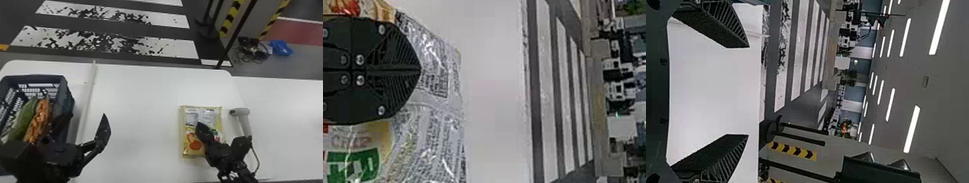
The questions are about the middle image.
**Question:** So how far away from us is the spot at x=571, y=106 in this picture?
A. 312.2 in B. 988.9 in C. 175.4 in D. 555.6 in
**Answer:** C.

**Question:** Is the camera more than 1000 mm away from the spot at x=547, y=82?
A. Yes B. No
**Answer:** A.

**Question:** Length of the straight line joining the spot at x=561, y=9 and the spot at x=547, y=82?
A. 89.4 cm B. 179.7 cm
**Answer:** B.

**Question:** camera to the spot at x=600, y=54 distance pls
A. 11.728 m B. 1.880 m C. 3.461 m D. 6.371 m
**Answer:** D.

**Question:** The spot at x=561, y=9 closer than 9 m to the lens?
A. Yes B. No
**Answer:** A.

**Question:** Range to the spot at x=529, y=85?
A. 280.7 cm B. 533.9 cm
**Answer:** A.

